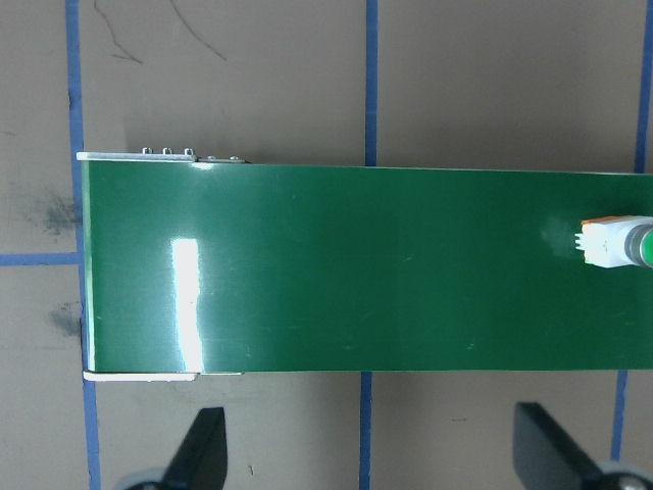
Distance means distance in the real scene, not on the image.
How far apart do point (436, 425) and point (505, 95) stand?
299 millimetres

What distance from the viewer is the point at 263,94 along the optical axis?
0.39 meters

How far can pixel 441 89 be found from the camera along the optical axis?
1.311 feet

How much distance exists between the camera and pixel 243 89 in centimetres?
38.9

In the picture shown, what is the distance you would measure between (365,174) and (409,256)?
68 mm

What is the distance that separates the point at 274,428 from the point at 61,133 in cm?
30.8

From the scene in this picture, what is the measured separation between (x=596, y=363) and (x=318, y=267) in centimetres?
22.8

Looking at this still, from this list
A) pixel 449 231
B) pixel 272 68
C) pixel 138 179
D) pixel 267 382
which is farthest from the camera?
pixel 267 382

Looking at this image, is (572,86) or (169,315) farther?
(572,86)

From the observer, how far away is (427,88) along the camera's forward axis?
39.9cm

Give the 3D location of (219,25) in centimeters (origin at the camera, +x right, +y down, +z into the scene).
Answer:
(-9.1, -17.6, 38.3)

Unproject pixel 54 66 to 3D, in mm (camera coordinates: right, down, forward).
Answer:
(-224, -141, 378)

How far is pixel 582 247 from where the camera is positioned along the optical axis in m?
0.35

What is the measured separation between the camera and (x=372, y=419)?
0.43 meters

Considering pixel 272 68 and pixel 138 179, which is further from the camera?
pixel 272 68

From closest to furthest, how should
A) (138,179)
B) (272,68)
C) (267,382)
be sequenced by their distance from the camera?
(138,179) → (272,68) → (267,382)

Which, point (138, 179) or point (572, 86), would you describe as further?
point (572, 86)

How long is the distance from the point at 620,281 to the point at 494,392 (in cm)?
14.8

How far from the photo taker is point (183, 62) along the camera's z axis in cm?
38.4

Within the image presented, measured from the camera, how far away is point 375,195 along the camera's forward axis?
0.34 m

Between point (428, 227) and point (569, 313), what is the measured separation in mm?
130

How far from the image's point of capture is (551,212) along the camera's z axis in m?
0.35

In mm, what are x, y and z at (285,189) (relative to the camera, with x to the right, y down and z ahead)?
(-33, -37, 335)
